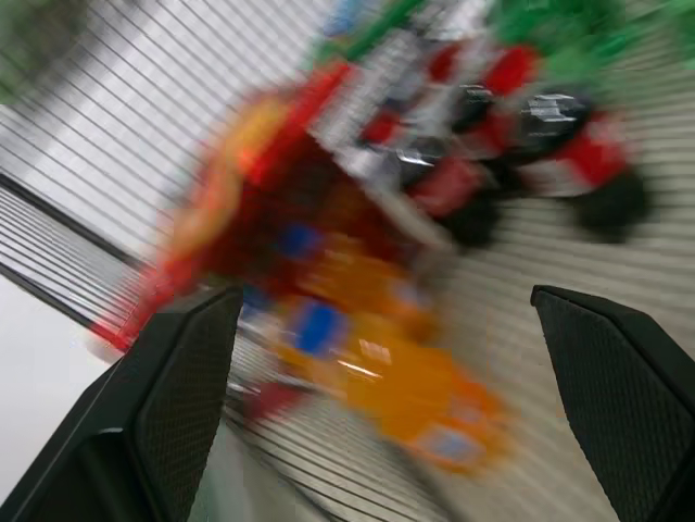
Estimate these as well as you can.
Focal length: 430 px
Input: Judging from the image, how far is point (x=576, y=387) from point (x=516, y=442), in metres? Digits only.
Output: 0.209
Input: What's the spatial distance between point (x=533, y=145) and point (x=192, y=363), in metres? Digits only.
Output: 0.245
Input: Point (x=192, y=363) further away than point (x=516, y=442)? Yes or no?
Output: no
